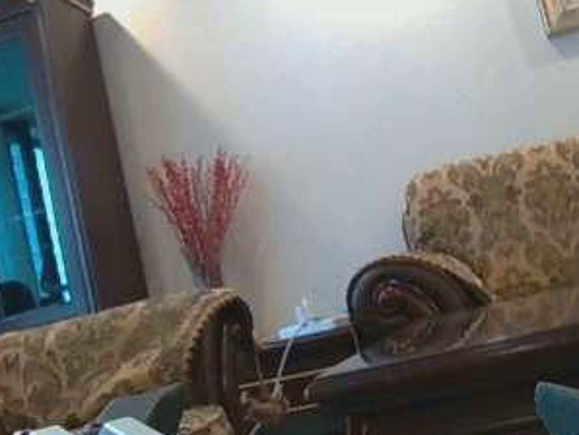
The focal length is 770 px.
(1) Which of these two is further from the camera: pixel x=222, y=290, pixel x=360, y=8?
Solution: My answer is pixel x=360, y=8.
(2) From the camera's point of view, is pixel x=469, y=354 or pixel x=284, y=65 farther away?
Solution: I think pixel x=284, y=65.
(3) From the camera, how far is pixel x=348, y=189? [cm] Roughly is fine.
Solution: It's 297 centimetres away.
